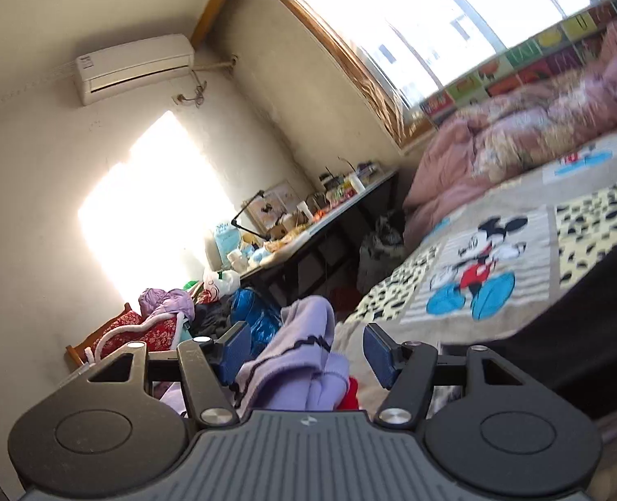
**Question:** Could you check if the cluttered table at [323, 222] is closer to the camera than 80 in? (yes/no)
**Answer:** yes

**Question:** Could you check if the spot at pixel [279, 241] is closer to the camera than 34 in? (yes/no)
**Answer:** no

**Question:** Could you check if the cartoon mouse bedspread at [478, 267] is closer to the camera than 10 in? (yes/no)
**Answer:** no

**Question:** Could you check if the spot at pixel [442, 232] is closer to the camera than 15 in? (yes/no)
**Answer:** no

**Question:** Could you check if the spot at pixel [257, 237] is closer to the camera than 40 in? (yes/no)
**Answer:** no

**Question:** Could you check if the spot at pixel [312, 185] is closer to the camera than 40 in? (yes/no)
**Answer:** no

